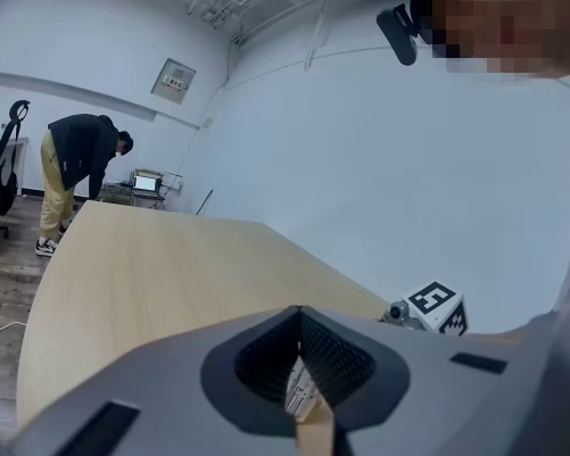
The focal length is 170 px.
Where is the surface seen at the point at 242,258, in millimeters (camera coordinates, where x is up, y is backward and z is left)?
(-115, -630, 157)

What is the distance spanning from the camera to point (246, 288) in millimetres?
471

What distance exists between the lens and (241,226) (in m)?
0.980

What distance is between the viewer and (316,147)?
3.262ft

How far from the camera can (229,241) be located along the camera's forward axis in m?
0.725

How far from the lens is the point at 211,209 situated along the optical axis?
1835mm

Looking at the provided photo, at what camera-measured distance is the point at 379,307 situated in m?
0.612

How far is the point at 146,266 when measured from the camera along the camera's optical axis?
37.1 centimetres

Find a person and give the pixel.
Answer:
(73, 175)

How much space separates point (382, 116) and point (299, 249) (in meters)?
0.877

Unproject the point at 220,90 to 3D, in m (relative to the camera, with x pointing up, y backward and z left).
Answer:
(2.097, -2.109, 1.024)

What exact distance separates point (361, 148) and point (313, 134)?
0.352m

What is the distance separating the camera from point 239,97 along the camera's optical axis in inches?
67.25

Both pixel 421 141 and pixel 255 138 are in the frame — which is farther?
pixel 255 138

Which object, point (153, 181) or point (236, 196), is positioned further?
point (153, 181)

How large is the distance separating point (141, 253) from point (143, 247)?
0.036 meters

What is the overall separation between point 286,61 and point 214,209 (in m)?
1.686

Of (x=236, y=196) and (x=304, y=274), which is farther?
(x=236, y=196)
